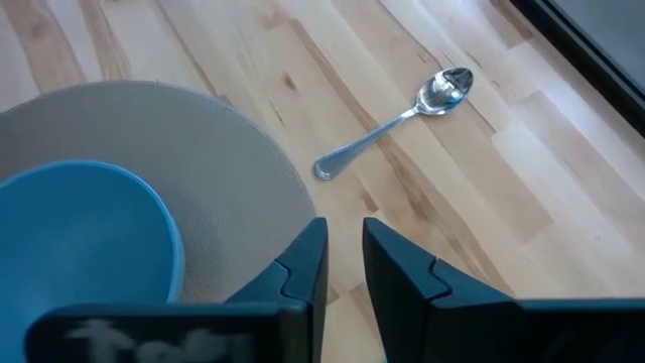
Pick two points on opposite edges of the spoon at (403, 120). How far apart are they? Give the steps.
True size ≈ 17.8 cm
Endpoints: (323, 179), (470, 72)
Size in the image = √((470 - 323)² + (179 - 72)²) = 182 px
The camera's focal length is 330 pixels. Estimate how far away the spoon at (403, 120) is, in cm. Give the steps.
Distance = focal length × true size / size in the image = 330 × 17.8 / 182 = 32.3 cm
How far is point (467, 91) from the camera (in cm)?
31.5
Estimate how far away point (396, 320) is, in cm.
7.8
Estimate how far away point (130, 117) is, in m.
0.313
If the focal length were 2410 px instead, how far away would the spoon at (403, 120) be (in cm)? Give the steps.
Distance = focal length × true size / size in the image = 2410 × 17.8 / 182 = 235.7 cm
